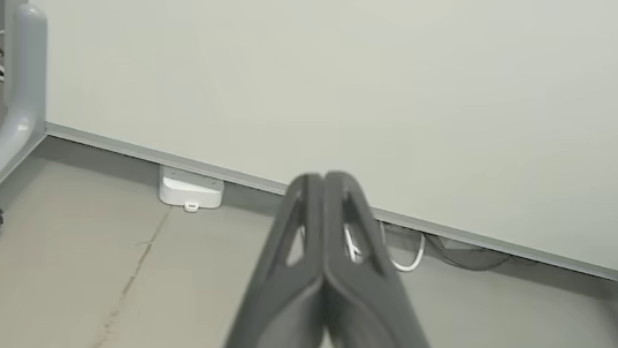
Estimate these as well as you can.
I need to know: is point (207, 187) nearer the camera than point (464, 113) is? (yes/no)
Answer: no
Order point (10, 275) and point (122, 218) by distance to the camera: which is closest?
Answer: point (10, 275)
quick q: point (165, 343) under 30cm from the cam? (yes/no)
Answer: no
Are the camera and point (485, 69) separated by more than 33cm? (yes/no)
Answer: yes
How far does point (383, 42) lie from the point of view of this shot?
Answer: approximately 69.2cm
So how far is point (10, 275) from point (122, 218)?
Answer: approximately 16.3cm
